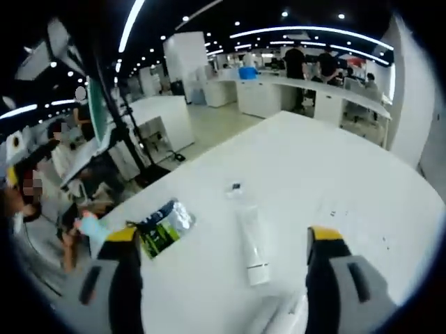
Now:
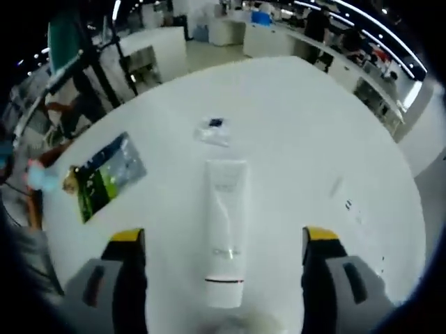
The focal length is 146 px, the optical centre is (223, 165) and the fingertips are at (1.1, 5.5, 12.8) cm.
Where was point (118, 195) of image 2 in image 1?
[178, 239]
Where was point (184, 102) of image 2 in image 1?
[211, 175]
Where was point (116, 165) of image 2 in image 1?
[173, 220]
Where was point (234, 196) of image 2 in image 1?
[255, 226]
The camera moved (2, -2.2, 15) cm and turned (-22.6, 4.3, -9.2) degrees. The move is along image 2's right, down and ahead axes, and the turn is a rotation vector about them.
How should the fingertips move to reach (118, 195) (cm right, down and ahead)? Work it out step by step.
In image 1: (178, 239)
Lens distortion: too large to triangulate
Depth ~ 17.4 cm
Right of the camera ~ -15.9 cm
Down from the camera ~ 4.6 cm
From the fingertips = (right, down, depth) - fingertips = (-15.9, 4.6, 17.4) - (1.1, 5.5, 12.8) = (-17.0, -0.9, 4.6) cm
Between the fingers? no
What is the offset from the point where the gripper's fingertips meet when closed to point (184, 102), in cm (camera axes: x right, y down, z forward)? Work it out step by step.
In image 1: (211, 175)
Lens distortion: too large to triangulate
Depth ~ 27.6 cm
Right of the camera ~ -8.2 cm
Down from the camera ~ -13.1 cm
From the fingertips = (right, down, depth) - fingertips = (-8.2, -13.1, 27.6) - (1.1, 5.5, 12.8) = (-9.3, -18.6, 14.8) cm
Between the fingers? no
